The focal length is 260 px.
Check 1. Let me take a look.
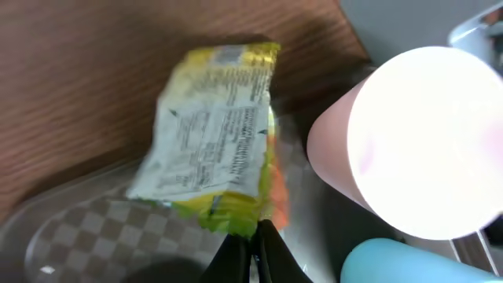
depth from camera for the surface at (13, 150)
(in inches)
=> 6.4
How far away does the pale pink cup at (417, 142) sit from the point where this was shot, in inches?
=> 4.0
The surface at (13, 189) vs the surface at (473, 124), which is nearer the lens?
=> surface at (473, 124)
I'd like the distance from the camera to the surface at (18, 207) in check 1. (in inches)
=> 6.3
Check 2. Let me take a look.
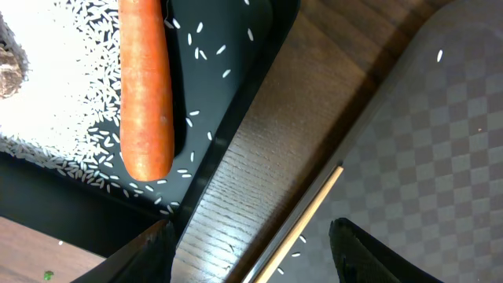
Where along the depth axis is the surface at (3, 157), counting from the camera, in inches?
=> 6.7
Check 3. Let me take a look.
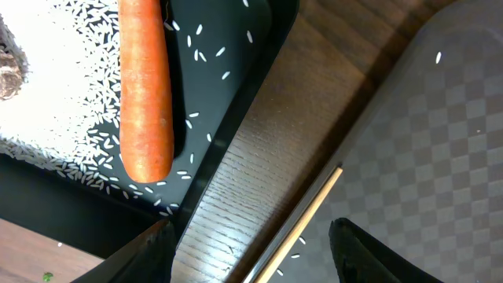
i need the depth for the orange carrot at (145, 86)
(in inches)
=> 5.5
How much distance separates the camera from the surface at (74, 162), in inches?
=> 6.9
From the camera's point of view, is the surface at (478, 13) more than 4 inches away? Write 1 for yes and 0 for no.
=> 1
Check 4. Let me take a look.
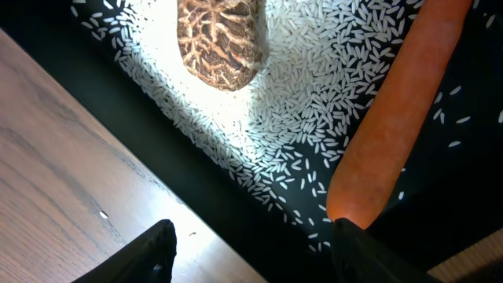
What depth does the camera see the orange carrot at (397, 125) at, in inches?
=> 4.9
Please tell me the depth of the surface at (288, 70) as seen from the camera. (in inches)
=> 5.6
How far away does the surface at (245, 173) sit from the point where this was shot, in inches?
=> 6.4
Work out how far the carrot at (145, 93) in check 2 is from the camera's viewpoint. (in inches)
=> 5.5
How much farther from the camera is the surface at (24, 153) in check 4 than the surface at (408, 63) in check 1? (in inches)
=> 2.9
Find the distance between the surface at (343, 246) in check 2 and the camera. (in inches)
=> 3.3
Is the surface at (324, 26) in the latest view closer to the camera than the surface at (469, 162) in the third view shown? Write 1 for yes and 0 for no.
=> 1
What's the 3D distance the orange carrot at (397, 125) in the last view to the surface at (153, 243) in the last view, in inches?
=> 4.6
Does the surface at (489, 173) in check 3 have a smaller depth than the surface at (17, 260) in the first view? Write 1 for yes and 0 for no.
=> 0
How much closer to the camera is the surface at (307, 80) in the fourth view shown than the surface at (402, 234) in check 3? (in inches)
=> 1.9
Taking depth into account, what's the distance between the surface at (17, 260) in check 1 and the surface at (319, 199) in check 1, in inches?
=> 7.8
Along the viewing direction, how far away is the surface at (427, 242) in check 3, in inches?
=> 7.6
